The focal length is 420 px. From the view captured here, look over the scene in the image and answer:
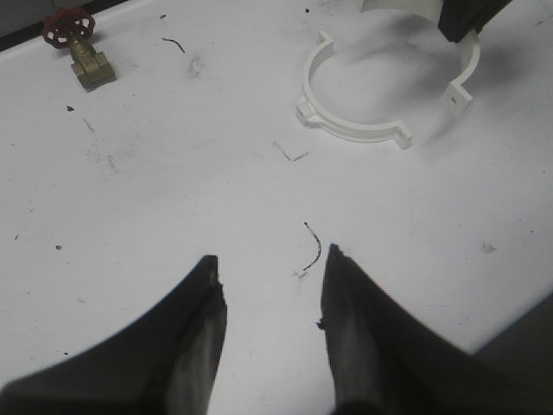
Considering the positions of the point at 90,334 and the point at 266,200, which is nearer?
the point at 90,334

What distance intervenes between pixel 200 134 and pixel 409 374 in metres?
0.356

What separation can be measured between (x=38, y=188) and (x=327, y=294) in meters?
0.340

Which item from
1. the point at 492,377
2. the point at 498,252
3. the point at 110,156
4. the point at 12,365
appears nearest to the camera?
the point at 492,377

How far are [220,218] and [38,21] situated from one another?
312mm

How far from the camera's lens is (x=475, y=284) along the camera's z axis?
33.2 centimetres

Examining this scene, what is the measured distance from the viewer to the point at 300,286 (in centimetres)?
33.3

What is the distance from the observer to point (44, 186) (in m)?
0.377

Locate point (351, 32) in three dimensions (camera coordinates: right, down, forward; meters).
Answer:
(0.080, -0.168, 0.459)

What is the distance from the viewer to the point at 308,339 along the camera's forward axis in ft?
1.032

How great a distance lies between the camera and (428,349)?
0.243ft

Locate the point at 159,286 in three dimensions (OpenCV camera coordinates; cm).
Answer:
(-9.3, 7.7, 33.5)

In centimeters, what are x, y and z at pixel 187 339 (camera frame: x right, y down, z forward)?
(-1.7, 2.9, 8.1)

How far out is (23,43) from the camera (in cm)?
45.5

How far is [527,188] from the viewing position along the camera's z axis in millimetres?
370

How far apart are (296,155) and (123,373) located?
332 mm

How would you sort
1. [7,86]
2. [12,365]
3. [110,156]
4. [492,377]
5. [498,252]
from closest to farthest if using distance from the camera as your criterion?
[492,377]
[12,365]
[498,252]
[110,156]
[7,86]

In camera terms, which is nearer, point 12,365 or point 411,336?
point 411,336

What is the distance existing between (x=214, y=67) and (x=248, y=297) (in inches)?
9.48

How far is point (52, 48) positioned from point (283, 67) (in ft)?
0.807

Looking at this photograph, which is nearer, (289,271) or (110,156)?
(289,271)

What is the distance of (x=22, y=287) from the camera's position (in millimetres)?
335

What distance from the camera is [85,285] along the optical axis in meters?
0.336
